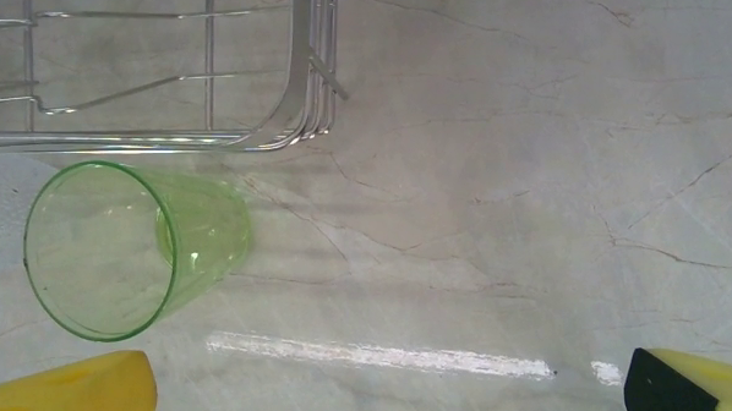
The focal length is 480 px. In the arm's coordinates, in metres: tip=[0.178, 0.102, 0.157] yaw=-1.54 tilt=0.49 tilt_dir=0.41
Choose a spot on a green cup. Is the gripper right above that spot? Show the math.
Green cup: at (125, 241)
Going straight down, the gripper lands at: (448, 262)
Gap right in the picture: about -0.187 m
Gap up in the picture: about 0.008 m
Picture right, in the arm's axes = (cos(yaw), sin(yaw)) = (cos(-1.54), sin(-1.54)) = (0.031, -1.000)
Picture up, in the arm's axes = (-sin(yaw), cos(yaw)) = (1.000, 0.031)
Move = gap right * picture right + gap up * picture up = -0.187 * (0.031, -1.000) + 0.008 * (1.000, 0.031) = (0.002, 0.187) m
Target = tip + move = (0.178, 0.102) + (0.002, 0.187) = (0.180, 0.289) m
Length of the move = sqrt(0.002^2 + 0.187^2) = 0.187 m
Lined up (within 0.02 m)? 0.187 >= 0.02, so no
